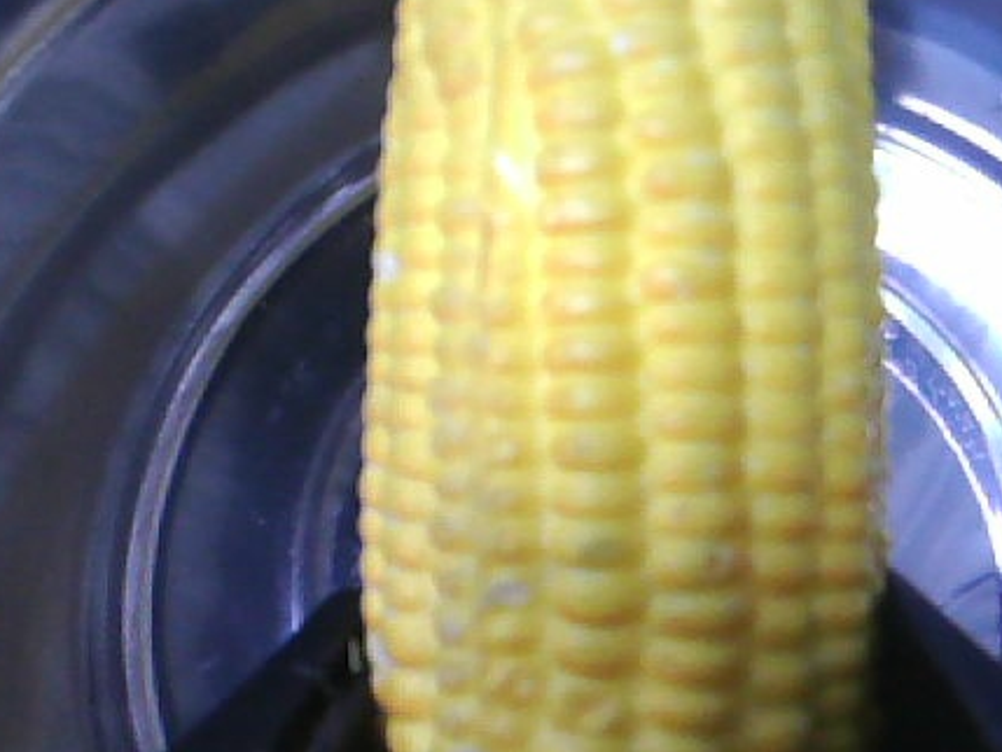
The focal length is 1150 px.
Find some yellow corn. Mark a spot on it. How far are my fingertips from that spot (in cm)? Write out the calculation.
Where the fingertips would meet: pixel (624, 669), depth ≈ 11.7 cm
Yellow corn: pixel (620, 444), depth ≈ 8.1 cm
Forward = object depth − fingertip depth = 8.1 − 11.7 = -3.6 cm
Right of the fingertips ≈ -0.1 cm
Down from the fingertips ≈ -2.5 cm
Straight-line distance = √(forward² + right² + down²) = √((-3.6)² + (-0.1)² + (-2.5)²) = 4.4 cm
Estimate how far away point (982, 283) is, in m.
0.210
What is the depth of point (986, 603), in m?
0.207
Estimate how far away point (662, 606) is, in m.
0.082
